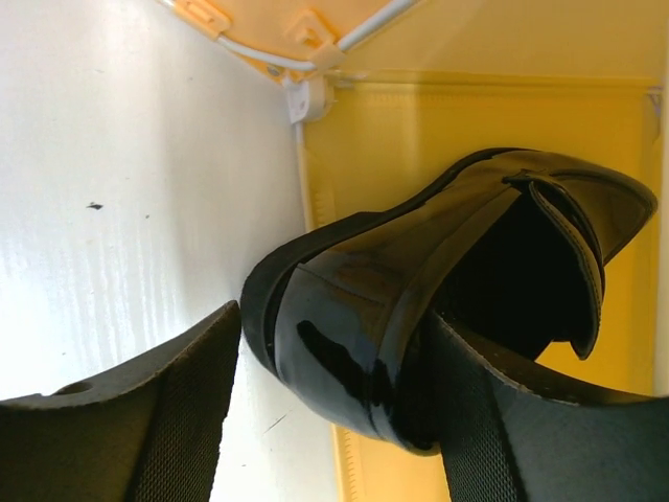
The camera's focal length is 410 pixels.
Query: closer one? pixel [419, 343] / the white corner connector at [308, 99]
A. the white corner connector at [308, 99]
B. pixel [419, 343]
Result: B.
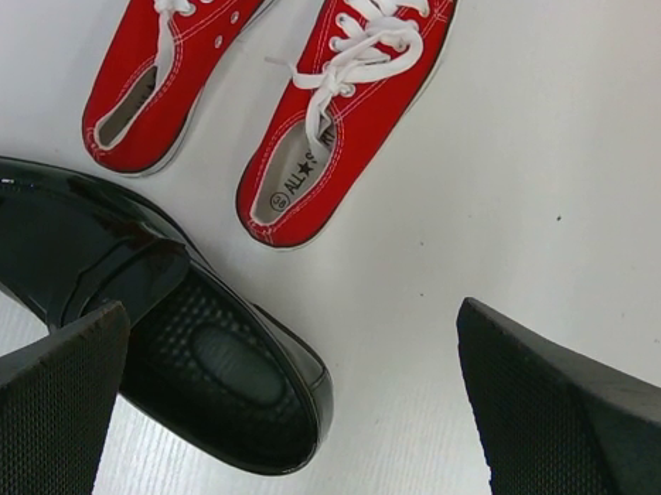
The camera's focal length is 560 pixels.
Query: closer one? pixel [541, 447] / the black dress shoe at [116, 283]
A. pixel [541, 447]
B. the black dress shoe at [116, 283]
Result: A.
